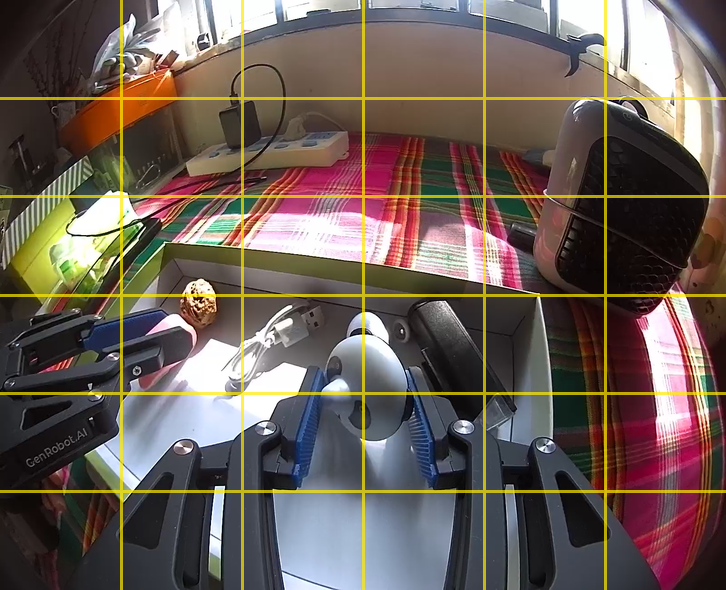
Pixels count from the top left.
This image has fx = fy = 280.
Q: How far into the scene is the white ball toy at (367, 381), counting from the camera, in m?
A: 0.102
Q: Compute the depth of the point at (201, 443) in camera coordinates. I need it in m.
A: 0.110
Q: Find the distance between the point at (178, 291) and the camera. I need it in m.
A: 0.179
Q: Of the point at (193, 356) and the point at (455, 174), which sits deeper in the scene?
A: point at (455, 174)
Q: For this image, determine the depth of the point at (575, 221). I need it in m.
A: 0.118
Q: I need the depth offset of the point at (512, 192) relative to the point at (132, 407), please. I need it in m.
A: 0.131
